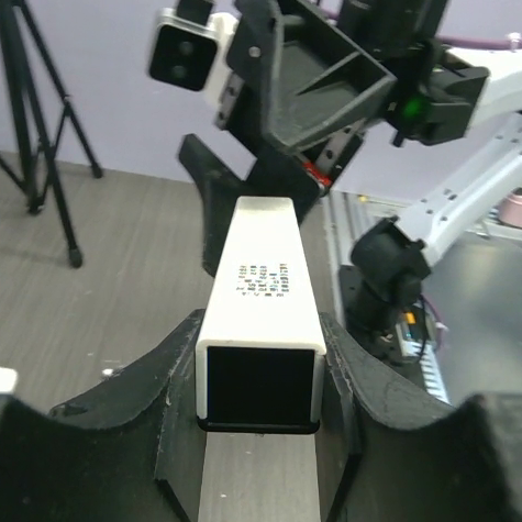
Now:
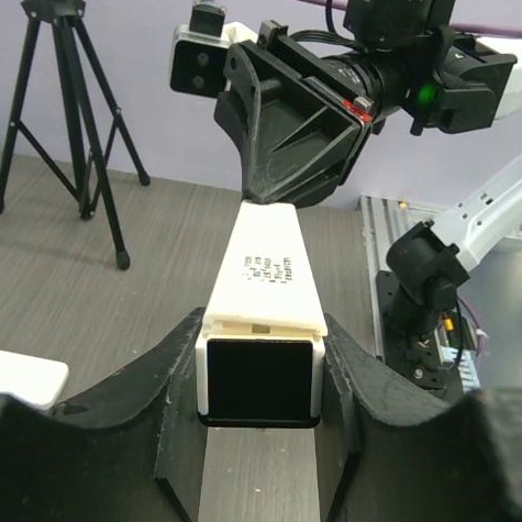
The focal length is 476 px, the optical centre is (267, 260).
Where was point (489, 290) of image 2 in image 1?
[447, 283]
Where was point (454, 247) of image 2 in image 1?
[420, 243]
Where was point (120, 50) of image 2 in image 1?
[69, 33]
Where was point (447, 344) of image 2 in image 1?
[409, 338]
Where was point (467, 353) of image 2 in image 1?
[429, 347]
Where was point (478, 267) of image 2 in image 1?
[440, 261]
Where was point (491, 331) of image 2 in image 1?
[451, 324]
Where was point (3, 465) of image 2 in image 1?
on the gripper
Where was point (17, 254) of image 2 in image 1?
out of view
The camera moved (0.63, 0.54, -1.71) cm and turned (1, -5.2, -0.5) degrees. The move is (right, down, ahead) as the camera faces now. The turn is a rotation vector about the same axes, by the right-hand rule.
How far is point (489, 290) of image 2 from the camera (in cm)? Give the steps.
In image 1: (447, 283)
Lens distortion: small
With the camera's turn undone = (447, 283) rotated by (-1, 5.2, 0.5) degrees = (498, 294)
Parallax in x = 498 - 489 = 9 px, too small to triangulate
Depth by eye ≈ 72.4 cm
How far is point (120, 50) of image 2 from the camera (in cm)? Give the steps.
In image 1: (69, 33)
Lens distortion: small
With the camera's turn undone = (69, 33) rotated by (-1, 5.2, 0.5) degrees = (121, 49)
Parallax in x = 121 - 120 = 1 px, too small to triangulate
Depth by eye ≈ 73.1 cm
